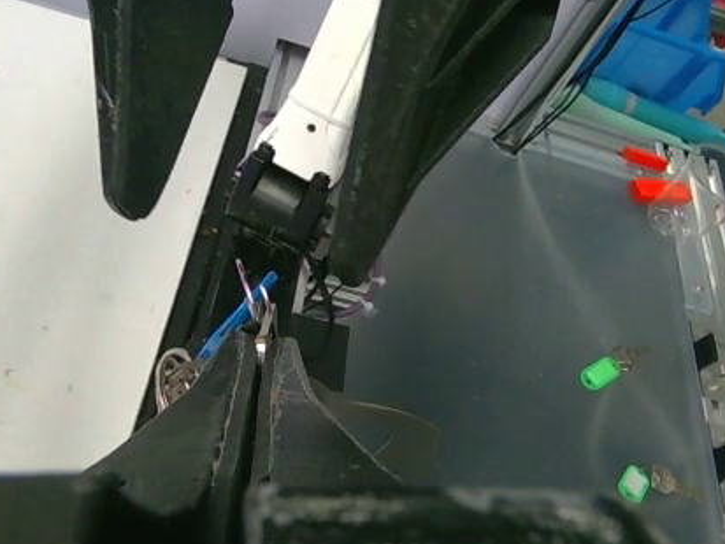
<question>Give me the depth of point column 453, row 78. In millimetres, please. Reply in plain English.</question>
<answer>Relative to the camera, point column 453, row 78 sits at a depth of 141 mm.</answer>
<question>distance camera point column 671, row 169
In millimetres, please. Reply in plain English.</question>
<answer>Point column 671, row 169 lies at roughly 911 mm from the camera.</answer>
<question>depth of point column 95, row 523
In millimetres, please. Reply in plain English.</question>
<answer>Point column 95, row 523 has a depth from the camera of 36 mm.</answer>
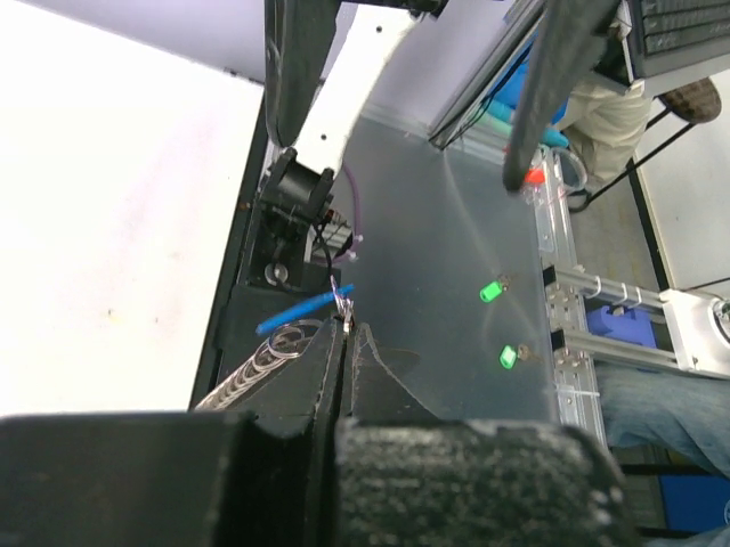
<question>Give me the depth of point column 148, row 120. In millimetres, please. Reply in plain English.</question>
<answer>Relative to the camera, point column 148, row 120 sits at a depth of 621 mm.</answer>
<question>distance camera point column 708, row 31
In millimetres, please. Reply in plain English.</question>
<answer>Point column 708, row 31 lies at roughly 576 mm from the camera.</answer>
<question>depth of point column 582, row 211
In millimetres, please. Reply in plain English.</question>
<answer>Point column 582, row 211 has a depth from the camera of 2206 mm.</answer>
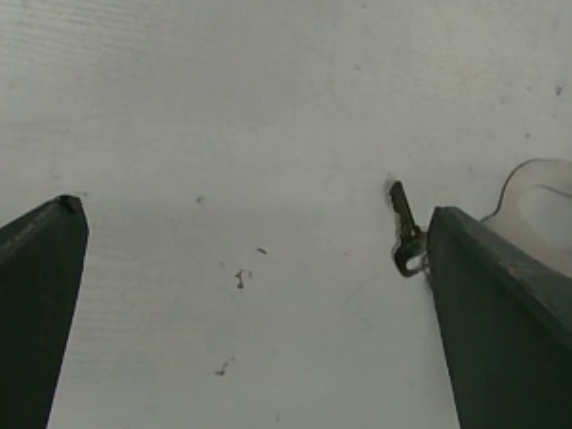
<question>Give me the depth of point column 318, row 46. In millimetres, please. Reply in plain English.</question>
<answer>Relative to the camera, point column 318, row 46 sits at a depth of 341 mm.</answer>
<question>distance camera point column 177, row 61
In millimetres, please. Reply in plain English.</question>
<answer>Point column 177, row 61 lies at roughly 317 mm from the camera.</answer>
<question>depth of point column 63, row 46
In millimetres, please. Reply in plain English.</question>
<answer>Point column 63, row 46 has a depth from the camera of 298 mm.</answer>
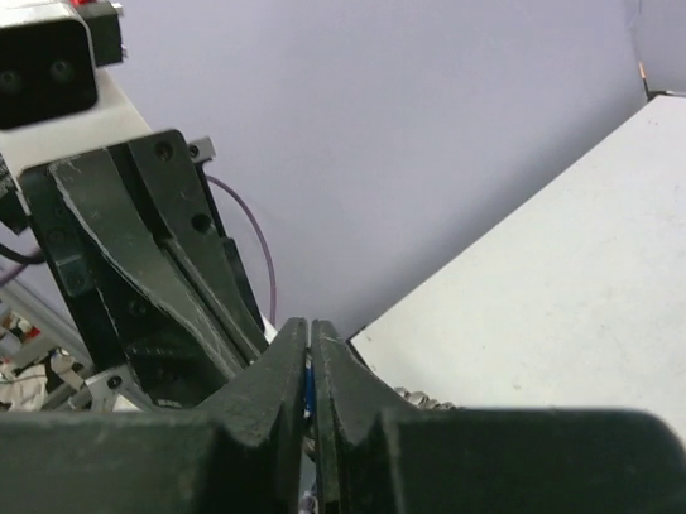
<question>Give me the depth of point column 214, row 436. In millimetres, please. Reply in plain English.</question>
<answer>Relative to the camera, point column 214, row 436 sits at a depth of 39 mm.</answer>
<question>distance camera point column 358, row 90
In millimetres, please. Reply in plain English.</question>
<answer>Point column 358, row 90 lies at roughly 763 mm from the camera.</answer>
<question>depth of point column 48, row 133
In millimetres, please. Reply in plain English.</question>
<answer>Point column 48, row 133 has a depth from the camera of 187 mm.</answer>
